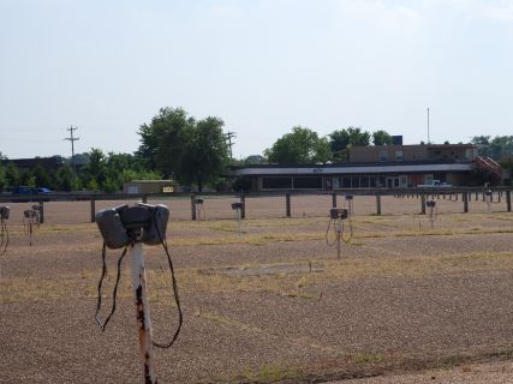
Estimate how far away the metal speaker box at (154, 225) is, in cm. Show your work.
Endpoints: (154, 204), (154, 245)
True size ≈ 28.6 cm
Apparent size = 245 − 204 = 41 px
Focal length ≈ 930 px
Distance = focal length × true size / apparent size = 930 × 28.6 / 41 = 648.7 cm
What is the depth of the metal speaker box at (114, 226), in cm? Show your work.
Endpoints: (103, 209), (120, 248)
True size ≈ 28.7 cm
Apparent size = √((120 − 103)² + (248 − 209)²) = 43 px
Distance = focal length × true size / apparent size = 930 × 28.7 / 43 = 620.7 cm
